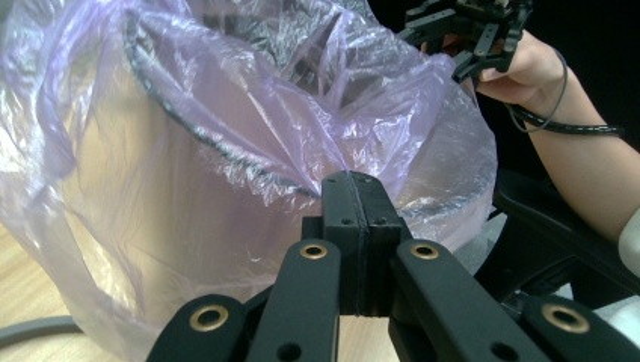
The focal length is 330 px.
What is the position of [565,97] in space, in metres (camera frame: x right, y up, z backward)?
(0.286, 0.098, -0.379)

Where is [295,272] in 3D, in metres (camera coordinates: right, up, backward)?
(-0.005, -0.018, -0.064)

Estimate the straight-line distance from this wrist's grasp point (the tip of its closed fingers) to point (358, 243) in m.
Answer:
0.037

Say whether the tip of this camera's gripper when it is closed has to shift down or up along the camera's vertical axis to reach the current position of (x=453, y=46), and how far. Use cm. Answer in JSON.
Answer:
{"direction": "up", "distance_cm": 14.5}

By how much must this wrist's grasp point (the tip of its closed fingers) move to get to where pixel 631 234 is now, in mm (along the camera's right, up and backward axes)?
(378, -59, -291)

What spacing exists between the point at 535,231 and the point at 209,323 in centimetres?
52.2

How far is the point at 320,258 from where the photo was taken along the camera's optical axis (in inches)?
2.67

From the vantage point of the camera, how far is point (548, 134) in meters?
0.410

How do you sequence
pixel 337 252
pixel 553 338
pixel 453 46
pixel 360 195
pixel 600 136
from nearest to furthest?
pixel 553 338 < pixel 337 252 < pixel 360 195 < pixel 453 46 < pixel 600 136

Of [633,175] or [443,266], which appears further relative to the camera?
[633,175]

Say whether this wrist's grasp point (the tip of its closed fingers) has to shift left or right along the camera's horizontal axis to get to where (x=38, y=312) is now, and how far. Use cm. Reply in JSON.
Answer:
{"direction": "left", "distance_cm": 24.0}

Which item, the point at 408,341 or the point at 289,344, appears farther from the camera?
the point at 408,341

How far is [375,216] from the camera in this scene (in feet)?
0.268

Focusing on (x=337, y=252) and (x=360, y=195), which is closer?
(x=337, y=252)

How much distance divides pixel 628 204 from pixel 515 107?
0.184 m

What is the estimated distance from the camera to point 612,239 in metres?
0.427

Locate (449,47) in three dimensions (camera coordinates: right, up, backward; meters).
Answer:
(0.132, 0.137, -0.334)

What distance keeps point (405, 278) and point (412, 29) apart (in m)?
0.290

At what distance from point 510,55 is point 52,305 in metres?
0.439

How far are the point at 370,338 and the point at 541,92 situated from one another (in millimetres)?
346

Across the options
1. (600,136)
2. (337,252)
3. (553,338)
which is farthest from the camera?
(600,136)

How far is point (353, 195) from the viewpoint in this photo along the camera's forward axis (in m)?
0.094

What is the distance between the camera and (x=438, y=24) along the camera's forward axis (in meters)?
0.305

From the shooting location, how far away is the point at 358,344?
13.48 inches

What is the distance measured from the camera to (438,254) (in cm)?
7.1

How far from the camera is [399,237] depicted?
0.258 feet

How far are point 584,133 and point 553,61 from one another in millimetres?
101
